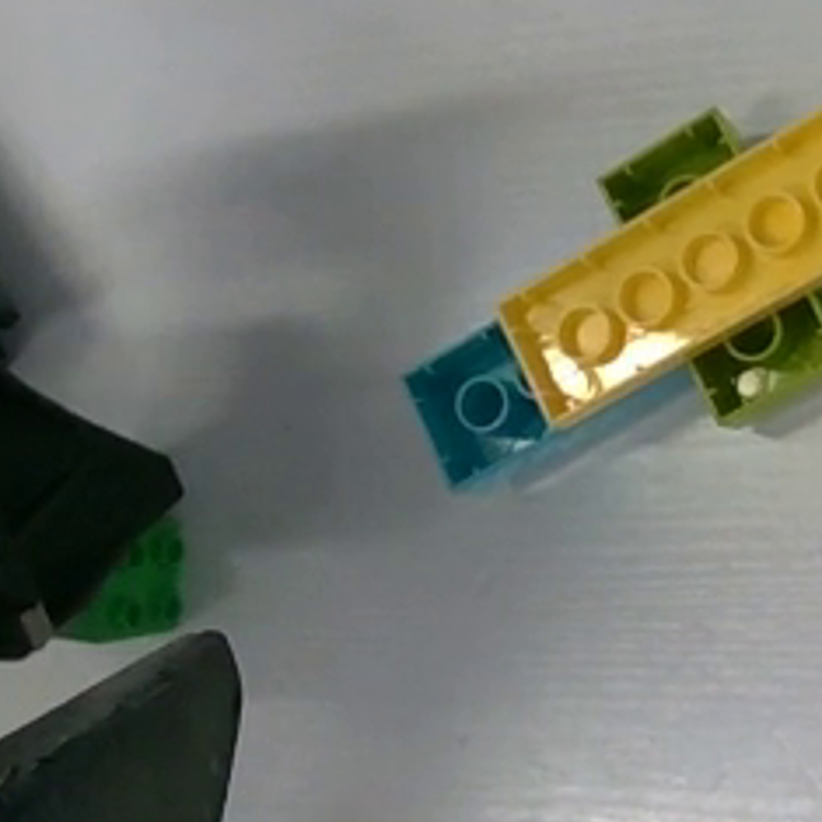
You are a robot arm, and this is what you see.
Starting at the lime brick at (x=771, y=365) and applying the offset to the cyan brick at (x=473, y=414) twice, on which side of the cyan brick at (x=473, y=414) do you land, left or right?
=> Left.
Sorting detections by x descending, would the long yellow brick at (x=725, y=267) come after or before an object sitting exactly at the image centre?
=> Before.
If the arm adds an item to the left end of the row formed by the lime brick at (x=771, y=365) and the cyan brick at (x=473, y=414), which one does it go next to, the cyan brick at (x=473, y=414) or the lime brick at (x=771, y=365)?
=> The cyan brick.
